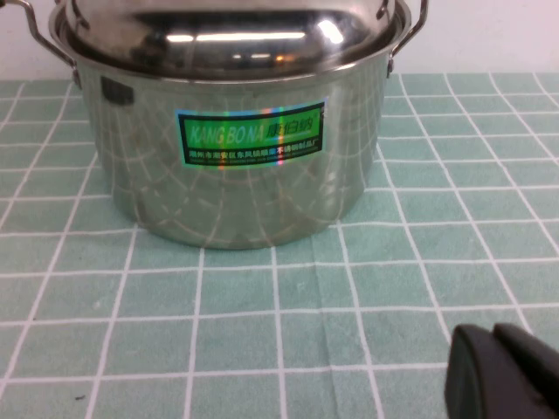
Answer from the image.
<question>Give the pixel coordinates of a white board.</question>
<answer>I don't see any white board in this image.</answer>
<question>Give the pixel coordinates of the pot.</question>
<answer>(237, 149)</answer>
